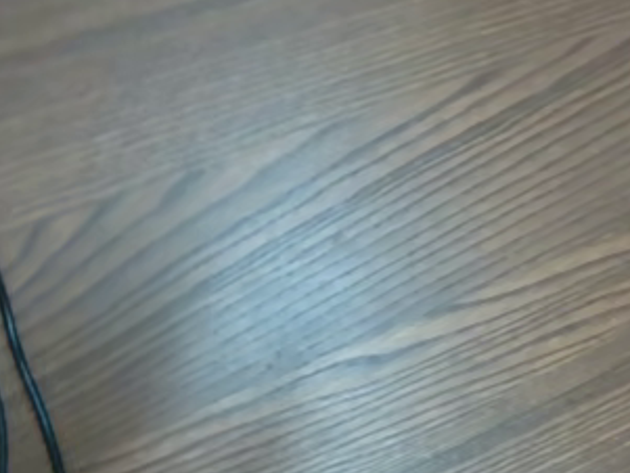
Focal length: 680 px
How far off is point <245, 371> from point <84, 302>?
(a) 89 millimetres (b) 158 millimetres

(a)

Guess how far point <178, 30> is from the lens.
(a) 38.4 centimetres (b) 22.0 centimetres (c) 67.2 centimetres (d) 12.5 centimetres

(a)

